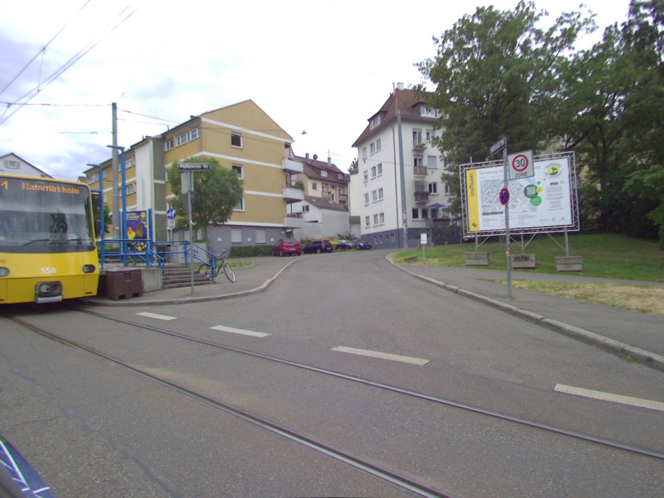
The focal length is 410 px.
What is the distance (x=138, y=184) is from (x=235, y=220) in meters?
10.2

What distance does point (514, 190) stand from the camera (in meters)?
19.8

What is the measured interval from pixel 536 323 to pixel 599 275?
1325cm

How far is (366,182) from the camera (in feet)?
173

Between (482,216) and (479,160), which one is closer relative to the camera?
(482,216)

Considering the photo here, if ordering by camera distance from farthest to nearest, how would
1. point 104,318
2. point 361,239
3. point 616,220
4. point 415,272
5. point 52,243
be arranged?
1. point 361,239
2. point 616,220
3. point 415,272
4. point 52,243
5. point 104,318

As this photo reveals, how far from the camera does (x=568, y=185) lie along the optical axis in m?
18.9

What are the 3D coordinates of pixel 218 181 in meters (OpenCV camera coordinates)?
(-6.28, -3.64, 22.93)

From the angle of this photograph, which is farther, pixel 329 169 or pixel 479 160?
pixel 329 169

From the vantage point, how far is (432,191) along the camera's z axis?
155 feet

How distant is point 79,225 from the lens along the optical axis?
39.3 ft

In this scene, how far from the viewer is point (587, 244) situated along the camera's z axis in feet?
81.0

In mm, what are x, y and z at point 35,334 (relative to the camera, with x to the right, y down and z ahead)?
(-5477, 1536, 7715)

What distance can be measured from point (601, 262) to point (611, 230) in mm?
9689

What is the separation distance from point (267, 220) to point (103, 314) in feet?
95.7

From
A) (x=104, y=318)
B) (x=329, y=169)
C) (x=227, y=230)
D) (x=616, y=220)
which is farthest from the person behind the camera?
(x=329, y=169)

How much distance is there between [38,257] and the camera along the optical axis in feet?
33.1

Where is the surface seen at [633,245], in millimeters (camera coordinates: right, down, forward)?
(18425, -247, 25080)

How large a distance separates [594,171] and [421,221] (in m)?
16.8

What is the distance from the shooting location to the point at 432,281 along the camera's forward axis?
14.2m

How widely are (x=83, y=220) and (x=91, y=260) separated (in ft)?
4.85

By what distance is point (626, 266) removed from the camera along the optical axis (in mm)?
20042

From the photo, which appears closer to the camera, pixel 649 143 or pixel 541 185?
pixel 541 185
